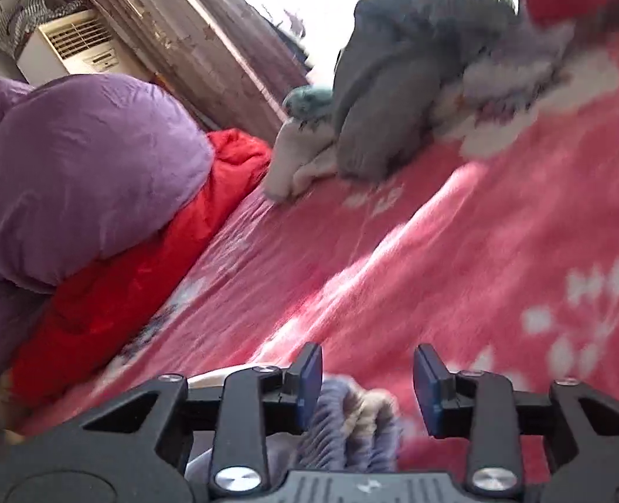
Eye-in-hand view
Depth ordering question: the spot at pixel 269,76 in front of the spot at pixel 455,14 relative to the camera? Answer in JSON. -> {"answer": false}
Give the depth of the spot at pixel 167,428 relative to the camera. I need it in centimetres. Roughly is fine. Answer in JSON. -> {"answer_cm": 7}
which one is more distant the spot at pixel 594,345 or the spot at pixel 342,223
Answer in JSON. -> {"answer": "spot at pixel 342,223"}
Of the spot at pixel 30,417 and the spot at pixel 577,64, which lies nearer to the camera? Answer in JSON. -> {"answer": "spot at pixel 577,64"}
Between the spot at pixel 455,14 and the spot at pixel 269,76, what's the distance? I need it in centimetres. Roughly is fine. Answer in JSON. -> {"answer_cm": 178}
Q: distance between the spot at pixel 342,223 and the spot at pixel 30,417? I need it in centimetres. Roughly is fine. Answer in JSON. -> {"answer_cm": 77}
